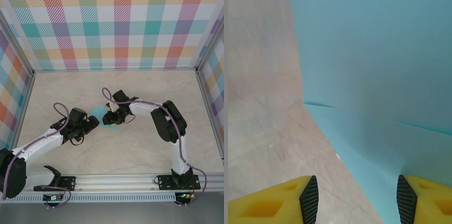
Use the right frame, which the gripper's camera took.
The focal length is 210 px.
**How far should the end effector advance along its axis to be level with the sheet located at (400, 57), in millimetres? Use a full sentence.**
Measured along the approach axis, the fingertips are short of the sheet located at (400, 57) by 14 mm.

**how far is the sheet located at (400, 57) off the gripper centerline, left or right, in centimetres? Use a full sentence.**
The lateral offset of the sheet located at (400, 57) from the gripper fingertips is 1.6 cm to the right.

